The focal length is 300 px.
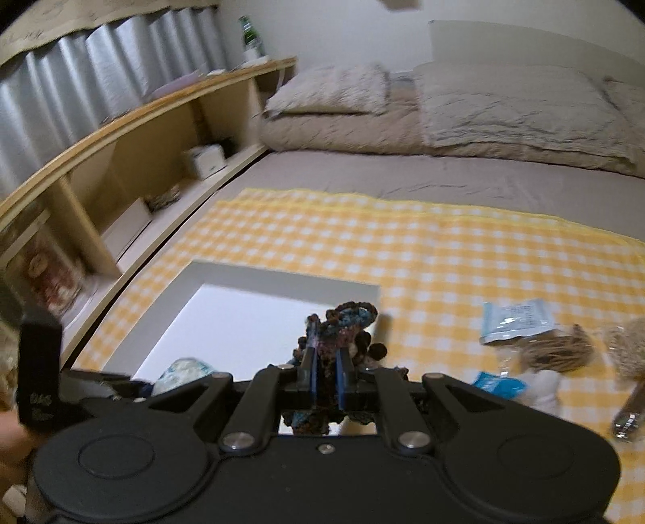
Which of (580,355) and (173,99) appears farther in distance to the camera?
(173,99)

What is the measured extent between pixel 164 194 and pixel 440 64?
979 mm

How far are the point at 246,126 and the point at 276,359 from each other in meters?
0.865

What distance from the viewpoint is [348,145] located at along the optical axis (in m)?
0.808

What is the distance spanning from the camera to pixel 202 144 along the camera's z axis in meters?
0.968

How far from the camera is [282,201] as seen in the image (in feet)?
2.143

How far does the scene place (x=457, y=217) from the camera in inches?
20.10

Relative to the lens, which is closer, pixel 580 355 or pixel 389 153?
pixel 580 355

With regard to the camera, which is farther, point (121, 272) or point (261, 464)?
point (121, 272)

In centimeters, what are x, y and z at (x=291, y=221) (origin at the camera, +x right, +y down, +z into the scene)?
(-7.9, -11.8, 59.3)

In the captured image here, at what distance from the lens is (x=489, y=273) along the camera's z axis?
401mm

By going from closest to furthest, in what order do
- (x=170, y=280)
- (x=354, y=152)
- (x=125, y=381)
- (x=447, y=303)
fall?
(x=125, y=381)
(x=447, y=303)
(x=170, y=280)
(x=354, y=152)

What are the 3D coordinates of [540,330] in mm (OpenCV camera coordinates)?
(241, 59, 280)

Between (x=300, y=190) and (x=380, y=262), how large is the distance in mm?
303

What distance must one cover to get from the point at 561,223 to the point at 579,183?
9.76 inches

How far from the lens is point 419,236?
1.622ft

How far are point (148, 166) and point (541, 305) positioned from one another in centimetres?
100.8

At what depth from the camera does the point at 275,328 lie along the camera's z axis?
0.397 m

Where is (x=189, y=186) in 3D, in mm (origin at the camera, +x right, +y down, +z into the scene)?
(-418, -276, 790)

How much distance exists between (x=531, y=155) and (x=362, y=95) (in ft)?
1.710

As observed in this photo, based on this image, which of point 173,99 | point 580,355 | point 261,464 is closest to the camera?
point 261,464

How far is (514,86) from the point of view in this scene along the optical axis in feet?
2.083

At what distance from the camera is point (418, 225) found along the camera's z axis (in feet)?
1.689
